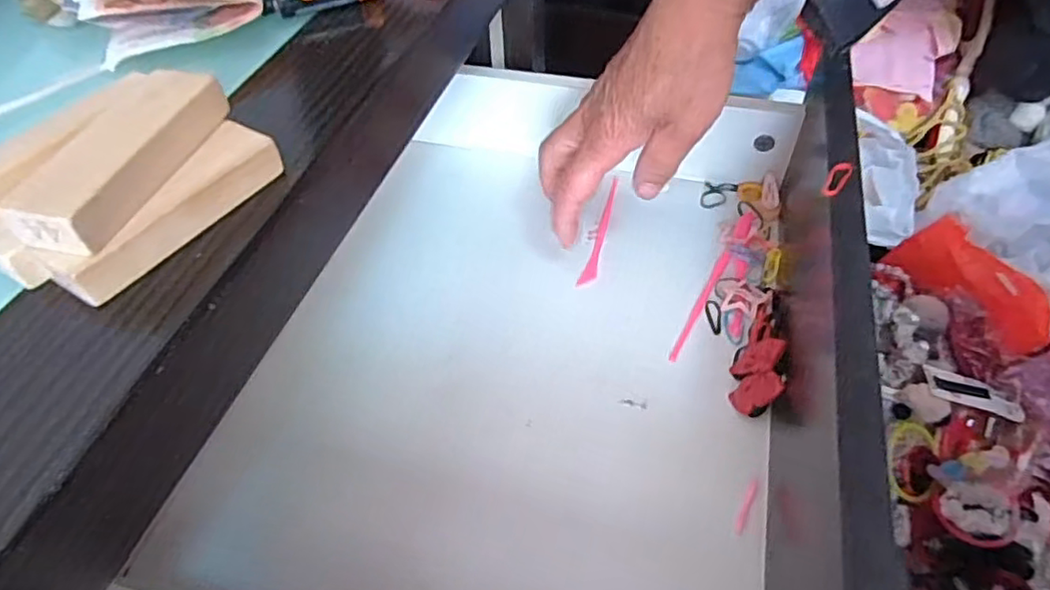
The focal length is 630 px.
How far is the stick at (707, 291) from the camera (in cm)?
39.5
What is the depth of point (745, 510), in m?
0.31
